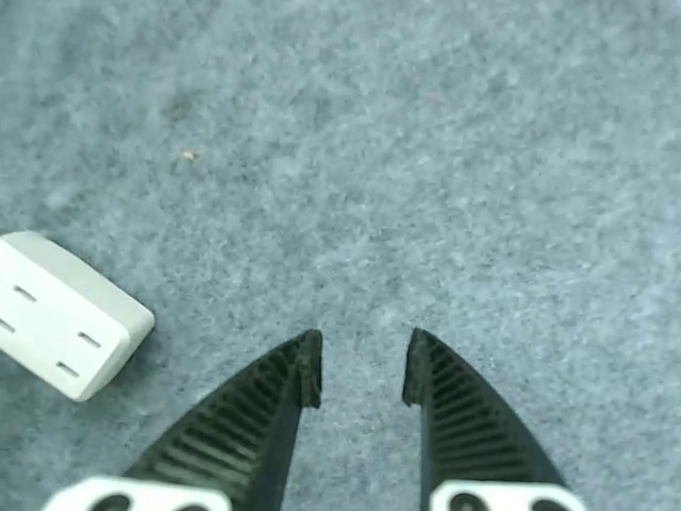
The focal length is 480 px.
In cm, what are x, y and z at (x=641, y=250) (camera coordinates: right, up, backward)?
(8.4, 0.2, -14.1)

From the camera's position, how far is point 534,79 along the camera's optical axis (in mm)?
132

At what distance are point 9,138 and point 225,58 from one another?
72 mm

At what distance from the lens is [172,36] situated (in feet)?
0.45

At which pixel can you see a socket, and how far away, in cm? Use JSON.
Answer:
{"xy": [64, 315], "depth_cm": 13.7}

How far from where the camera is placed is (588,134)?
5.31 inches

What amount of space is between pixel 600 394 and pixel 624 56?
3.92 inches

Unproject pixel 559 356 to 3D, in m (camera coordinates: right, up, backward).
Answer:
(0.064, -0.031, -0.149)

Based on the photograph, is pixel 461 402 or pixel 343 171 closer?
pixel 461 402

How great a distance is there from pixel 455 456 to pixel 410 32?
0.11 m

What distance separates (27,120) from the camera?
145mm

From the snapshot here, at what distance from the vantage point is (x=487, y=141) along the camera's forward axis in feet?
0.45

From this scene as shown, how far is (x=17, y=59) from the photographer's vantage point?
0.463 feet

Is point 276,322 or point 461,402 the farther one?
point 276,322

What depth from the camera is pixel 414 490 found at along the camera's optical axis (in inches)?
6.42

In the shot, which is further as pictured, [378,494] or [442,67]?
[378,494]

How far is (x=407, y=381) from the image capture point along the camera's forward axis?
12.1cm
